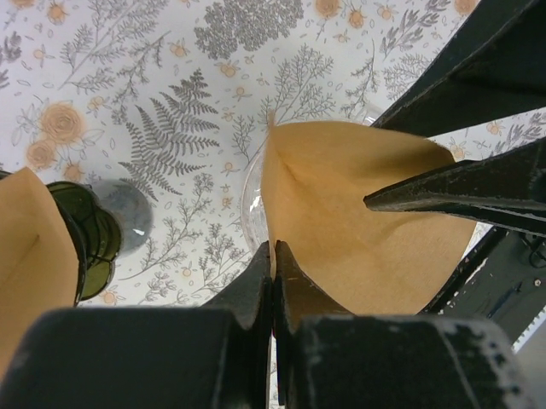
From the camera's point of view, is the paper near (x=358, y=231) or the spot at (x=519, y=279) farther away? The spot at (x=519, y=279).
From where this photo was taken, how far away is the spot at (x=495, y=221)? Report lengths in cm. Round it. 13 cm.
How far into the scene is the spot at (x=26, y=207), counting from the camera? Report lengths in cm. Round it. 17 cm.
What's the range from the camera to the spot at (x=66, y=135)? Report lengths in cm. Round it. 37 cm.
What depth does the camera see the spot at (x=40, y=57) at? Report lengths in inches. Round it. 14 in.
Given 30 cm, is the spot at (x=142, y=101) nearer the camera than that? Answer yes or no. No.
